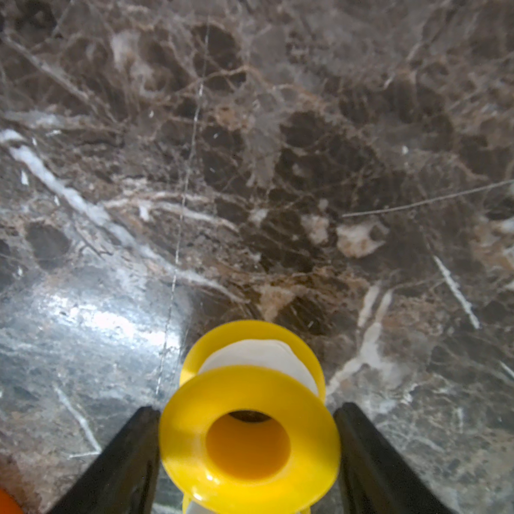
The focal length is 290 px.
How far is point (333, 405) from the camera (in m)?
0.114
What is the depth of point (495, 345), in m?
0.104
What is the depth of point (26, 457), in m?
0.132
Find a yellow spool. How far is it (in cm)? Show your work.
Location: (264, 466)
Opposite edges: (161, 417), (331, 417)
Size in the image = 331 − 161 = 170 px
True size ≈ 5.1 cm
Distance = focal length × true size ÷ size in the image = 290 × 5.1 ÷ 170 = 8.7 cm
